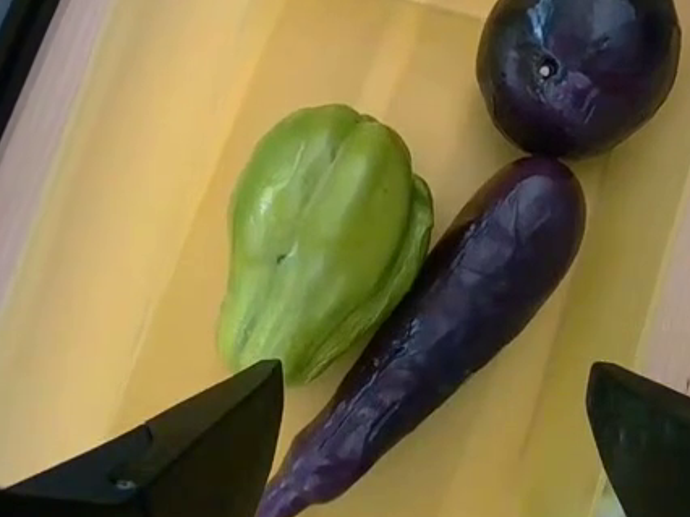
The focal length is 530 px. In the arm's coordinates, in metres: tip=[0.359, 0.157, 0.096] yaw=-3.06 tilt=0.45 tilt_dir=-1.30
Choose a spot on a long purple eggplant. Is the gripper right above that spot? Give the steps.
Long purple eggplant: pixel (438, 336)
Going straight down, the gripper lands at: (442, 366)
Offset right in the image ≈ -0.001 m
Offset up in the image ≈ 0.010 m
Image right, in the arm's axes = (cos(yaw), sin(yaw)) = (cos(-3.06), sin(-3.06)) = (-0.997, -0.082)
Image up, in the arm's axes = (-sin(yaw), cos(yaw)) = (0.082, -0.997)
Move = offset right * image right + offset up * image up = -0.001 * (-0.997, -0.082) + 0.010 * (0.082, -0.997) = (0.002, -0.010) m
Goal = tip + move = (0.359, 0.157) + (0.002, -0.010) = (0.361, 0.147) m
Length of the move = sqrt(0.002^2 + (-0.010)^2) = 0.010 m
Lined up (within 0.02 m)? 0.010 < 0.02, so yes
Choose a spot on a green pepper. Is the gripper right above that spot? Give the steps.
Green pepper: pixel (321, 237)
Going straight down, the gripper lands at: (442, 366)
Offset right in the image ≈ -0.037 m
Offset up in the image ≈ 0.041 m
Image right, in the arm's axes = (cos(yaw), sin(yaw)) = (cos(-3.06), sin(-3.06)) = (-0.997, -0.082)
Image up, in the arm's axes = (-sin(yaw), cos(yaw)) = (0.082, -0.997)
Move = offset right * image right + offset up * image up = -0.037 * (-0.997, -0.082) + 0.041 * (0.082, -0.997) = (0.040, -0.038) m
Goal = tip + move = (0.359, 0.157) + (0.040, -0.038) = (0.399, 0.119) m
Length of the move = sqrt(0.040^2 + (-0.038)^2) = 0.055 m
Lined up (within 0.02 m)? 0.055 >= 0.02, so no
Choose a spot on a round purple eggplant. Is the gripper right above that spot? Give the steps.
Round purple eggplant: pixel (579, 67)
Going straight down, the gripper lands at: (442, 366)
Offset right in the image ≈ 0.045 m
Offset up in the image ≈ 0.095 m
Image right, in the arm's axes = (cos(yaw), sin(yaw)) = (cos(-3.06), sin(-3.06)) = (-0.997, -0.082)
Image up, in the arm's axes = (-sin(yaw), cos(yaw)) = (0.082, -0.997)
Move = offset right * image right + offset up * image up = 0.045 * (-0.997, -0.082) + 0.095 * (0.082, -0.997) = (-0.037, -0.098) m
Goal = tip + move = (0.359, 0.157) + (-0.037, -0.098) = (0.322, 0.059) m
Length of the move = sqrt((-0.037)^2 + (-0.098)^2) = 0.105 m
Lined up (within 0.02 m)? 0.105 >= 0.02, so no
